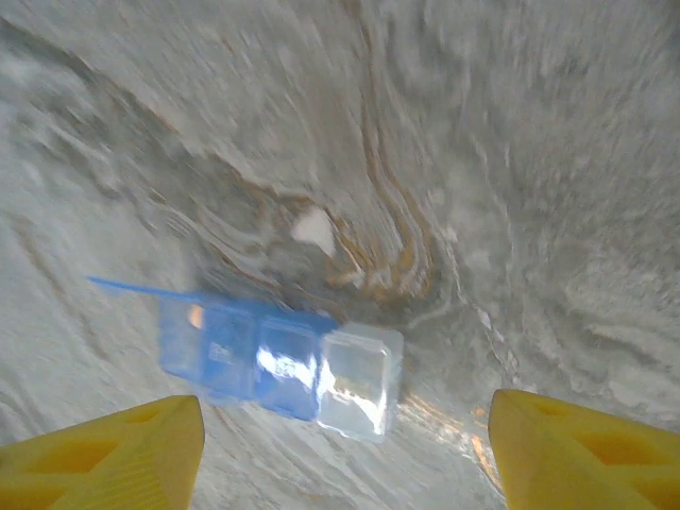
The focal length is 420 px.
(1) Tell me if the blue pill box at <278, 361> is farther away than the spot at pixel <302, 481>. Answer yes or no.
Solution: no
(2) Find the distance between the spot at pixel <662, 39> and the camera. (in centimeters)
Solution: around 12.4 cm
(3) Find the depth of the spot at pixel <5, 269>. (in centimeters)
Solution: around 28.3 cm
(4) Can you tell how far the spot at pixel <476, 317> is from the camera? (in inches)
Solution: around 6.1 in
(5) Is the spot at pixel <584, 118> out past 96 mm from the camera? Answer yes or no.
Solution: yes
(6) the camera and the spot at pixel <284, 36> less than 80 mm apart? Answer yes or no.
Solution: no
